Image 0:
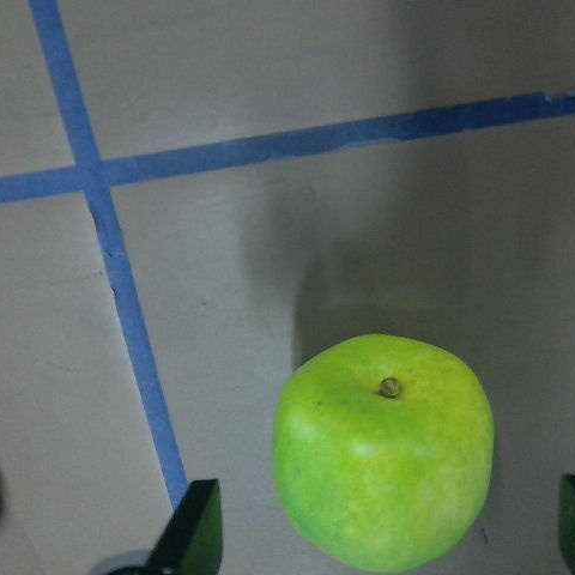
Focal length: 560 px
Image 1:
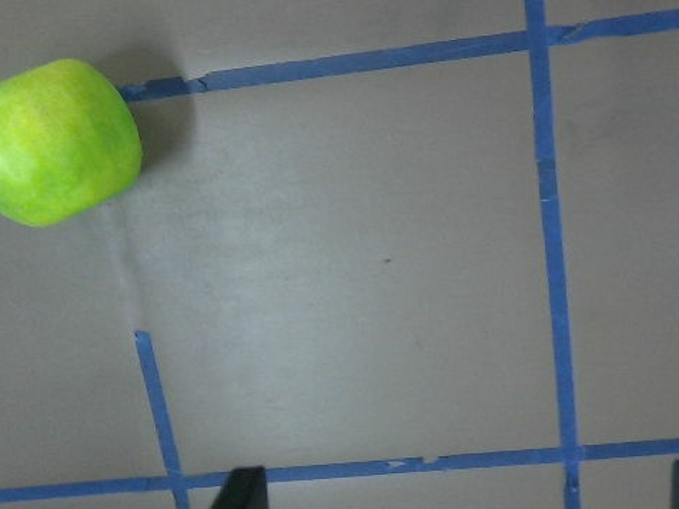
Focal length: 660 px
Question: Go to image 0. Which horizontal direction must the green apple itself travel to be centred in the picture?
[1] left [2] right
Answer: 1

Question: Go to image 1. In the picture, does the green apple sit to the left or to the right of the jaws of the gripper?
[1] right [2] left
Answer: 2

